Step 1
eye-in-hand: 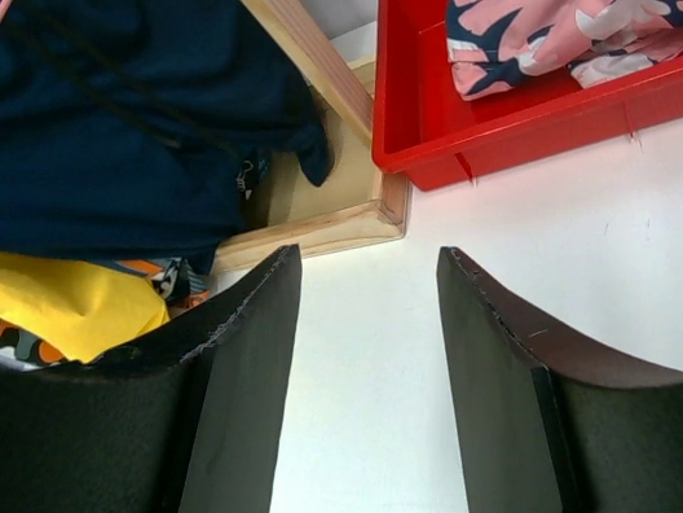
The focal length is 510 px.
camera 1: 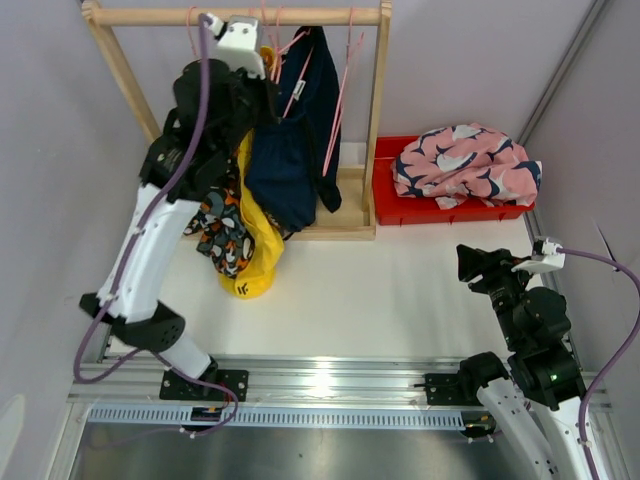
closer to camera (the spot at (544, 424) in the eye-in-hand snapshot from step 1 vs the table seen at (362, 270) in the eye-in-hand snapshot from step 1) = The spot at (544, 424) in the eye-in-hand snapshot from step 1.
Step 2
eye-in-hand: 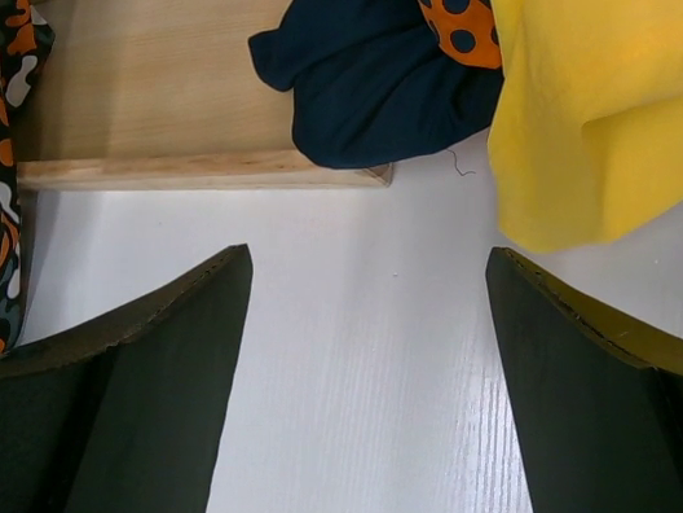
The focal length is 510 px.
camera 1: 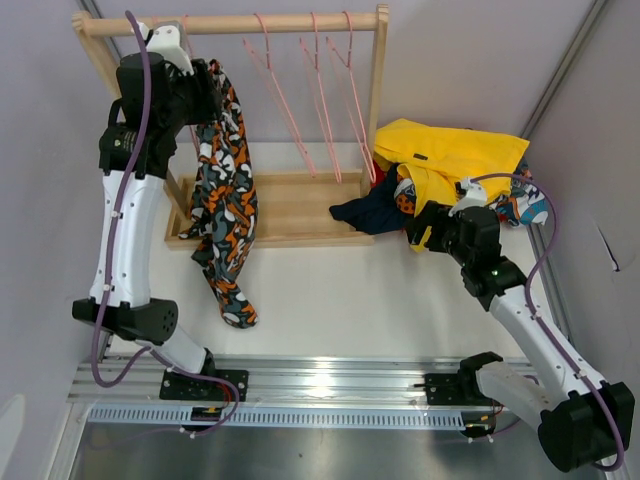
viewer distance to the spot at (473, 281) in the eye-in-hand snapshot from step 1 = 0.111 m.
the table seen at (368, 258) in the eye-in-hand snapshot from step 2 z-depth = 0.362 m.
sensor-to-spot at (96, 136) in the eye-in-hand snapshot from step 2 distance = 0.508 m.
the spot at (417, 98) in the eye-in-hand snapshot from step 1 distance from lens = 0.563 m.
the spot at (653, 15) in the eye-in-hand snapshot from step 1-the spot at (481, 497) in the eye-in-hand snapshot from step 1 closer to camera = The spot at (481, 497) in the eye-in-hand snapshot from step 1.
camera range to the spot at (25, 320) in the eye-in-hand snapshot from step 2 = 0.529 m.
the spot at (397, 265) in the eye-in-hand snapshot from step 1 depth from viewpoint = 0.487 m.
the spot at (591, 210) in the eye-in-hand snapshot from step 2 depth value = 0.205 m.
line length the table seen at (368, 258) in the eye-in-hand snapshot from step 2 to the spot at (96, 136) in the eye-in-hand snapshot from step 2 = 0.324 m.
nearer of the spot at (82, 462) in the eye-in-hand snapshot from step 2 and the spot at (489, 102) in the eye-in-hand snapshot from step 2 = The spot at (82, 462) in the eye-in-hand snapshot from step 2.
